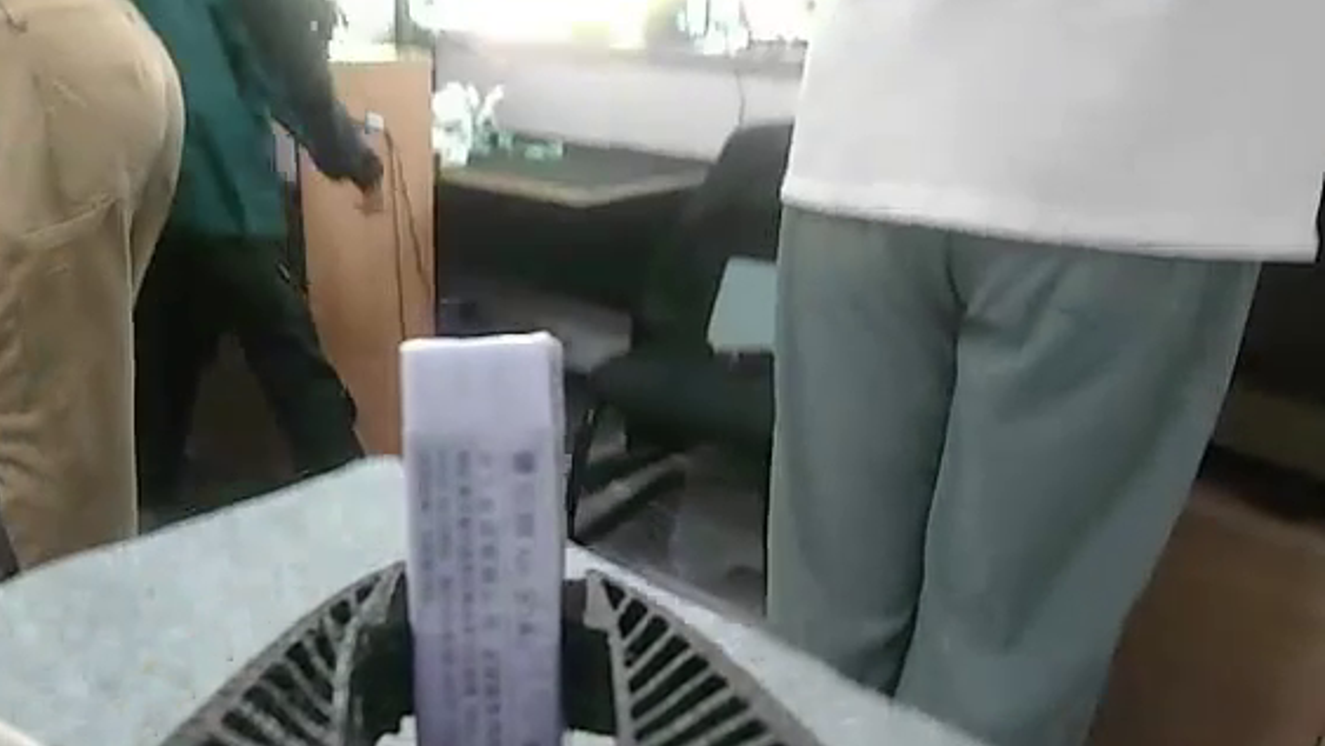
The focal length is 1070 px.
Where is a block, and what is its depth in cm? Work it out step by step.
Location: (488, 744)
Opposite edges: (409, 625), (560, 623)
Span in pixels = √((560 − 409)² + (625 − 623)²) = 151 px
Actual span ≈ 1.7 cm
Distance = focal length × actual span ÷ span in pixels = 1070 × 1.7 ÷ 151 = 12.0 cm
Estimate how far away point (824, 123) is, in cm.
77.5
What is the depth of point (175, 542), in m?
0.654
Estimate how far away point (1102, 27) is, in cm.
61.7
